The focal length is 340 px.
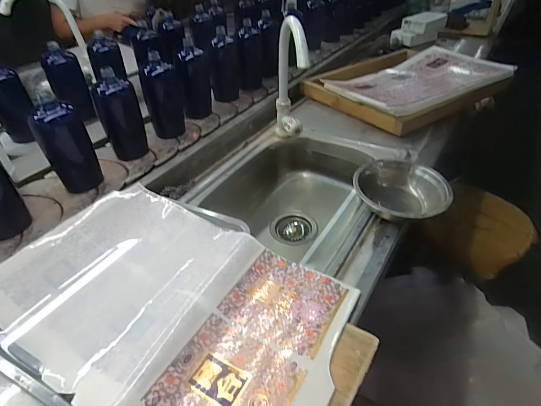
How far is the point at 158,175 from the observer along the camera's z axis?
708 mm

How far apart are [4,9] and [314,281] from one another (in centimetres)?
116.3

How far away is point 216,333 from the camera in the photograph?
17.56 inches

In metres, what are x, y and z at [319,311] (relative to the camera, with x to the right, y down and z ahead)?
(0.067, 0.150, 0.470)

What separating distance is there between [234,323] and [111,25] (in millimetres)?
1626

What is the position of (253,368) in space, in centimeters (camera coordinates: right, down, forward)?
(-2.1, 19.9, 41.0)

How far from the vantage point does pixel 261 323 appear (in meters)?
0.458

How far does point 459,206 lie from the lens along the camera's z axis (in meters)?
0.933

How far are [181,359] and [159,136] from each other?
0.581 metres

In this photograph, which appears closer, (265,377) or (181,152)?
(265,377)

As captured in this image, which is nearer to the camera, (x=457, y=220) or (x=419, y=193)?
(x=419, y=193)

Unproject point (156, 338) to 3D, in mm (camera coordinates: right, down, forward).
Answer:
(-144, 171, 430)

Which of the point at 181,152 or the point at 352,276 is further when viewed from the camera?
the point at 181,152

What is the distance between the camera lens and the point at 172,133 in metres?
0.849

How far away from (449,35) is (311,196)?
1251 mm

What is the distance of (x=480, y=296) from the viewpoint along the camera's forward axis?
2.841 ft

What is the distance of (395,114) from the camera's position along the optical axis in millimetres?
843

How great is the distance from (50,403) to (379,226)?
0.531 meters

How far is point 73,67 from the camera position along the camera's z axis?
0.874 m

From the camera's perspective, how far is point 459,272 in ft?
2.958

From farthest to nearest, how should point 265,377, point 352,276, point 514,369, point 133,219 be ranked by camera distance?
1. point 514,369
2. point 133,219
3. point 352,276
4. point 265,377

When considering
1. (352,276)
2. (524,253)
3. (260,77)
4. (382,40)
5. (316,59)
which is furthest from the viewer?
(382,40)

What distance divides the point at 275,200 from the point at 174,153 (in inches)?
10.62
